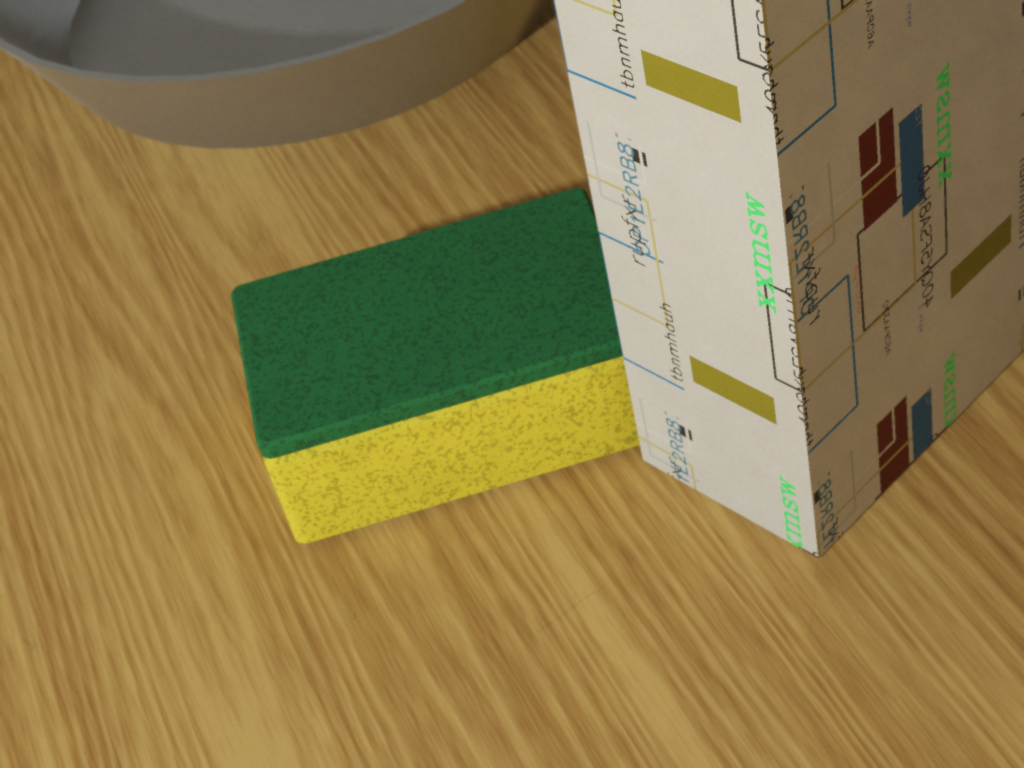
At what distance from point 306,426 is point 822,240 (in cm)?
14.1

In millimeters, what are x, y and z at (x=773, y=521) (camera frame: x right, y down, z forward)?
(64, 34, 449)

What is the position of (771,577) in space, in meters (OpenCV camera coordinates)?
(0.063, 0.047, 0.444)

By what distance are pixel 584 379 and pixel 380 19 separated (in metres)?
0.238

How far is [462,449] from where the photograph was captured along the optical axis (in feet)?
1.533

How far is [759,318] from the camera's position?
0.399 meters

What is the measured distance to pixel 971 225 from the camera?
432mm

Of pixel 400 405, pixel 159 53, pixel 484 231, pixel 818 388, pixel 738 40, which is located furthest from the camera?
pixel 159 53

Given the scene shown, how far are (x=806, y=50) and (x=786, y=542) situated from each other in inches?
5.65

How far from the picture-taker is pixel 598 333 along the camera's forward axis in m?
0.459

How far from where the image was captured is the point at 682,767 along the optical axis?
410 millimetres

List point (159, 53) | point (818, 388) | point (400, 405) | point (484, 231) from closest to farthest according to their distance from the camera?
point (818, 388)
point (400, 405)
point (484, 231)
point (159, 53)

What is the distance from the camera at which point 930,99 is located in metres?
0.394

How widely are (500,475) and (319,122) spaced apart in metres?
0.177

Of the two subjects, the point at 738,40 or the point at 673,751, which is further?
the point at 673,751

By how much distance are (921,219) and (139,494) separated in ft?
0.744

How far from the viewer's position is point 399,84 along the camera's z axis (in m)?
0.594

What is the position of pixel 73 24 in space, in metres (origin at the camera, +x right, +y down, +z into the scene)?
(-0.165, -0.135, 0.687)

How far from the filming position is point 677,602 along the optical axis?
1.456 feet

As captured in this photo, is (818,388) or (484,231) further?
(484,231)

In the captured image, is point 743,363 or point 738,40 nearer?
point 738,40

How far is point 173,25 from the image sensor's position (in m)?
0.673

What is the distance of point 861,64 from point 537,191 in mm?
210
